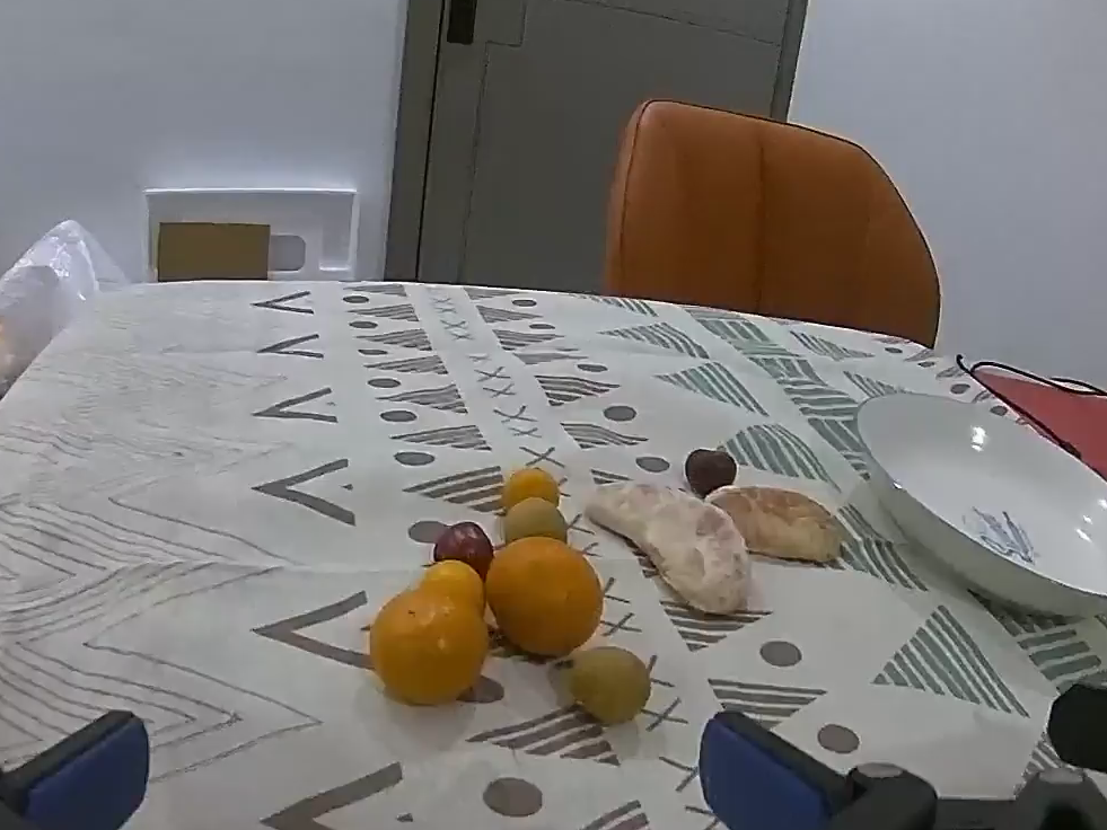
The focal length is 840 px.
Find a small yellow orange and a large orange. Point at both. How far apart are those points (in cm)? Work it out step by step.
Small yellow orange: pixel (453, 577), depth: about 29.3 cm
Large orange: pixel (541, 583), depth: about 28.6 cm
Offset across the image: about 3.0 cm
Depth offset = 29.3 - 28.6 = 0.7 cm
Total distance = sqrt(offset across the image^2 + depth offset^2) = sqrt(3.0^2 + 0.7^2) = 3.1 cm
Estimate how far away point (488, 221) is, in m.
1.780
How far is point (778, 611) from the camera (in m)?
0.333
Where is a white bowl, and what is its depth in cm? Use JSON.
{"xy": [999, 502], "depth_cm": 42.9}
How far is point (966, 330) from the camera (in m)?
1.193
